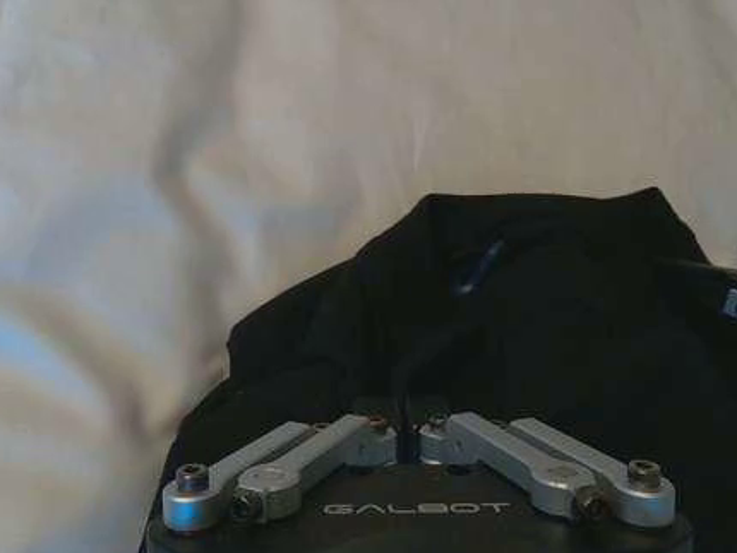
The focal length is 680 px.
Query: Please compare pixel (336, 137) and pixel (117, 435) and say which is nearer to the camera.
Result: Pixel (117, 435).
Query: Between pixel (321, 449) and the black fabric @ (545, 327), which is further from where the shot was taken?
Result: The black fabric @ (545, 327).
Query: How far is pixel (621, 322) from where the picture was taken? (in mm) No need to be exact. Spell it out.
Result: Two hundred thirty-four millimetres.
Query: From this vantage point, how far off is pixel (221, 139)? (in mm) No need to be exact. Spell it out.
Result: Two hundred seventy-two millimetres.
